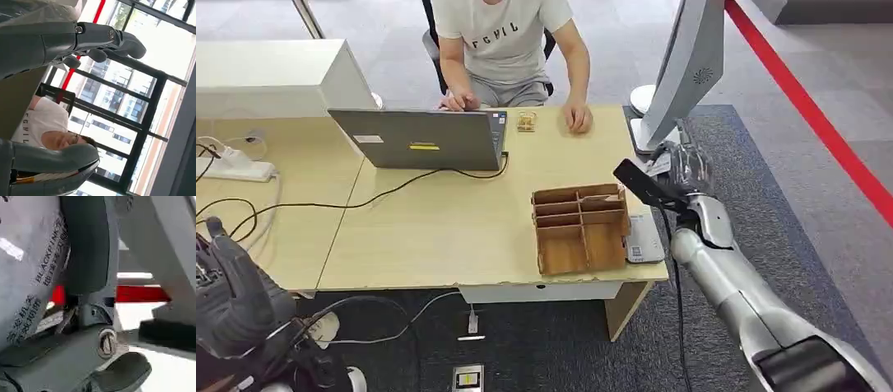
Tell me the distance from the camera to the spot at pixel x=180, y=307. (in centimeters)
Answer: Around 119 cm.
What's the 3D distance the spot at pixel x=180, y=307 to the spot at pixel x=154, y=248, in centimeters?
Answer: Around 19 cm.
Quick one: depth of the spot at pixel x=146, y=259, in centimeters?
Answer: Around 125 cm.
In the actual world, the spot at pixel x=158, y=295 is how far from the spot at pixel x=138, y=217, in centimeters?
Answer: Around 25 cm.
